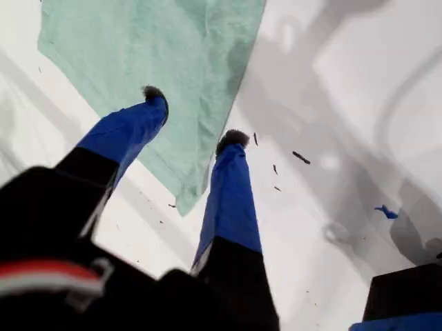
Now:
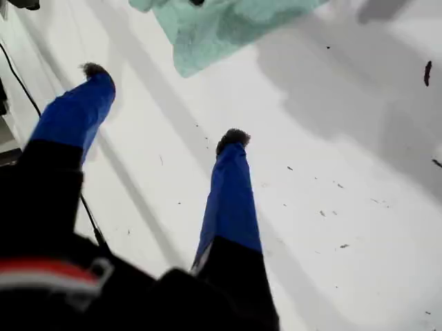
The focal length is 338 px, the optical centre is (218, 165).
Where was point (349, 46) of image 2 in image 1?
[213, 107]
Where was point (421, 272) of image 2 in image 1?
[297, 245]
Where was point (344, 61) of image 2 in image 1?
[213, 116]
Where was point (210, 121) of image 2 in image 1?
[143, 172]
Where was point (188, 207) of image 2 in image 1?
[140, 248]
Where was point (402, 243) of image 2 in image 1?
[280, 227]
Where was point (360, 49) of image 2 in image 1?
[219, 108]
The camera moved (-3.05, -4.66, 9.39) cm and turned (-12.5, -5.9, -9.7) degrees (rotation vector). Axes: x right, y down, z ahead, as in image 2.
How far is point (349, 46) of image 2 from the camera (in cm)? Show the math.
Same point in image 1: (213, 107)
Lens distortion: small
Without the rotation = (213, 107) rotated by (12.5, 5.9, 9.7) degrees = (266, 30)
Disparity in x = 266 - 349 = -83 px
Pixels from centre = 266 - 218 = 48 px
Depth = (focal length · move right - pixels from centre · move ahead) / disparity = (338 · (-3.05) - 48 · 9.39) / (-83) = (-1030.9 - 450.72) / (-83) = -1481.62 / (-83) = 17.9 cm
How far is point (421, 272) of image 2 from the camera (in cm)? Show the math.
Same point in image 1: (297, 245)
Lens distortion: small
Without the rotation = (297, 245) rotated by (12.5, 5.9, 9.7) degrees = (323, 186)
Disparity in x = 323 - 421 = -98 px
Pixels from centre = 323 - 218 = 105 px
Depth = (focal length · move right - pixels from centre · move ahead) / disparity = (338 · (-3.05) - 105 · 9.39) / (-98) = (-1030.9 - 985.95) / (-98) = -2016.85 / (-98) = 20.6 cm
